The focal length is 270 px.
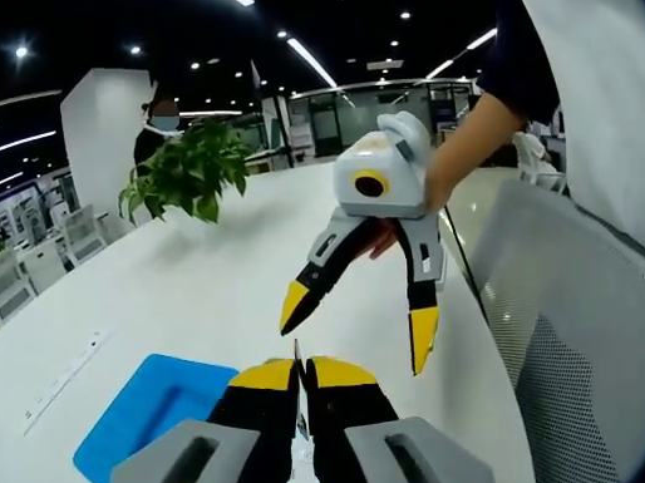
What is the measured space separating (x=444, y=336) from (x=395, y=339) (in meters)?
0.059

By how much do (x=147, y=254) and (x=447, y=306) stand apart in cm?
78.5

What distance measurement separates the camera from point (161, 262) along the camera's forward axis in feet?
1.968

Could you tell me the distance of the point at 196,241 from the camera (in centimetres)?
70.8

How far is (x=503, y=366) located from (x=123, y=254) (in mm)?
1013

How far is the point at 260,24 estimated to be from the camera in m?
2.756

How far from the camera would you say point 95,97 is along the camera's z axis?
1.880m

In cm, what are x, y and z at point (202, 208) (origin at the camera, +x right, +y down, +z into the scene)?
(-29.8, -8.2, 61.0)

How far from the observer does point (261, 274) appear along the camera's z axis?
0.474 metres

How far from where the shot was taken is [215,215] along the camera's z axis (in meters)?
0.630

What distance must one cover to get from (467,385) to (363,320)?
0.518 ft

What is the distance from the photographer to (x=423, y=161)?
7.83 inches

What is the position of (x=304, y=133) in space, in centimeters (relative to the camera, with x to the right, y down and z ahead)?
(-39.0, -249.2, 575.7)

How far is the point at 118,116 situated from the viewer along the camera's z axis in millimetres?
2280

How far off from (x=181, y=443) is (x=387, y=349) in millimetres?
262

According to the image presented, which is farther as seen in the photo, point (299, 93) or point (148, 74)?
point (299, 93)

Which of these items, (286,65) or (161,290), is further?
(286,65)

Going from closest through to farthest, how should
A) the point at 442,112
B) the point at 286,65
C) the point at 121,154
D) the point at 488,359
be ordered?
the point at 488,359 → the point at 121,154 → the point at 286,65 → the point at 442,112

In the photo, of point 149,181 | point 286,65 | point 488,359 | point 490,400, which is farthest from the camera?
point 286,65

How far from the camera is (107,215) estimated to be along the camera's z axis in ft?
7.166

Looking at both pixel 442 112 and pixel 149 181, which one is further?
pixel 442 112

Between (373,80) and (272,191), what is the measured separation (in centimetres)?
569.9

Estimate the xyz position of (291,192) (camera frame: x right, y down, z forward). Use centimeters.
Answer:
(-12.7, -20.5, 108.8)
